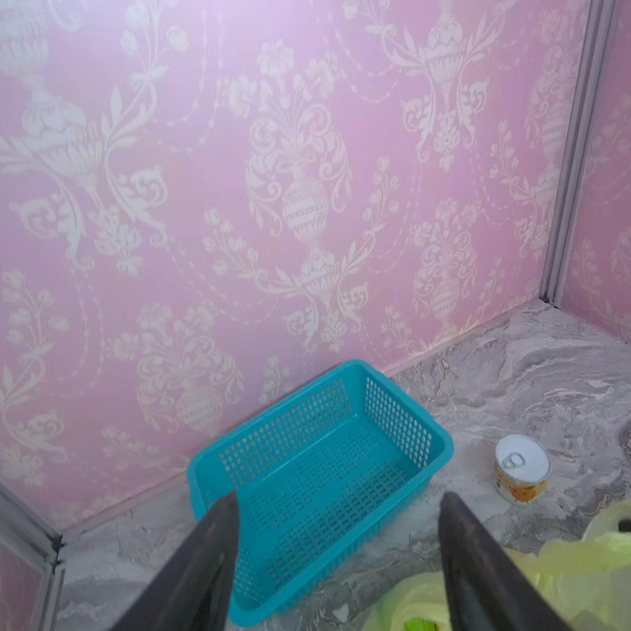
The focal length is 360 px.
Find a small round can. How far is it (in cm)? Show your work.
Pixel: (522, 465)
Edge pixels: (494, 468), (550, 468)
Size in the image = 550 - 494 = 56 px
Actual size ≈ 7.7 cm
Depth = focal length × actual size / size in the image = 360 × 7.7 / 56 = 49.5 cm
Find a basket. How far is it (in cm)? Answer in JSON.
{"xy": [326, 465], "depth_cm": 63.7}
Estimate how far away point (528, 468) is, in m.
0.514
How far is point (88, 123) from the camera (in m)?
0.430
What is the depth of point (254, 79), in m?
0.482
